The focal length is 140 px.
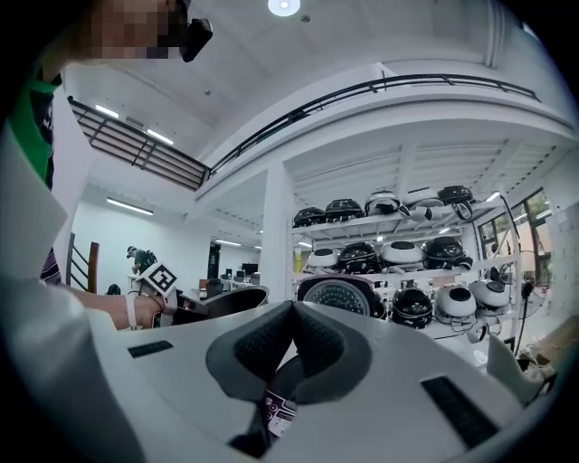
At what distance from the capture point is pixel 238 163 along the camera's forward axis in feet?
5.880

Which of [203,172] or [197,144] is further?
[197,144]

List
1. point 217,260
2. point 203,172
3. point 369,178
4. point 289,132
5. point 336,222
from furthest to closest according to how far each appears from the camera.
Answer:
point 217,260 > point 203,172 > point 369,178 > point 289,132 > point 336,222

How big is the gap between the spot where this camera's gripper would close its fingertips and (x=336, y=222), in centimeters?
103.5

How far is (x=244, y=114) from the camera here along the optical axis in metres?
2.891

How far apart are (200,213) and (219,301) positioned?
3.323m

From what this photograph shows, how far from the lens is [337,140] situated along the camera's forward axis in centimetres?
111.8

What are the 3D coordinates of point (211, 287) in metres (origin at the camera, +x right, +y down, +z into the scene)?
(-2.359, 1.493, 3.449)

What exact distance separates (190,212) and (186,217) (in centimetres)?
48.1

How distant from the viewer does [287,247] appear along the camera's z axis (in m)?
1.289

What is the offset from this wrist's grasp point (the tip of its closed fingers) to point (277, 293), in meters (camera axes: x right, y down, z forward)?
(-0.135, 0.466, 1.050)

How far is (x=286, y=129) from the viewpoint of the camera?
1369 mm

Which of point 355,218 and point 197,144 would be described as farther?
point 197,144

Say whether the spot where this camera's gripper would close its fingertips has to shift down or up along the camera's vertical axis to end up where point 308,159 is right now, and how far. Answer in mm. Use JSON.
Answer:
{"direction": "up", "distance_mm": 894}

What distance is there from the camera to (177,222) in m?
3.346

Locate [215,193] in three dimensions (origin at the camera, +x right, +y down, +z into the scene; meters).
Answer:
(-1.393, -0.760, 2.205)

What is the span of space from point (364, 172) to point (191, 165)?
3.834 metres

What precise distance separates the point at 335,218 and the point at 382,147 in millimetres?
1304

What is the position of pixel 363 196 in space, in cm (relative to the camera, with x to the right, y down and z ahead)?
(142.8, -78.9, 255.7)

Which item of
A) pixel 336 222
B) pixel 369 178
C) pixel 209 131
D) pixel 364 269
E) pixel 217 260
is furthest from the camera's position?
pixel 217 260

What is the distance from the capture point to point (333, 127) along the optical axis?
115.4 cm

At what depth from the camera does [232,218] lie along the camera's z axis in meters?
3.651

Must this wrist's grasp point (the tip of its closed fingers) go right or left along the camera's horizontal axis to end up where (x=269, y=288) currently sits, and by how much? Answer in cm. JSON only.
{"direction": "left", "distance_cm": 21.5}

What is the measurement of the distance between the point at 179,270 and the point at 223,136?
4190 millimetres

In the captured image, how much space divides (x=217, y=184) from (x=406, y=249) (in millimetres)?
2797

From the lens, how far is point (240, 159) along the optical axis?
70.18 inches

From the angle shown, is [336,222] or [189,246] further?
[189,246]
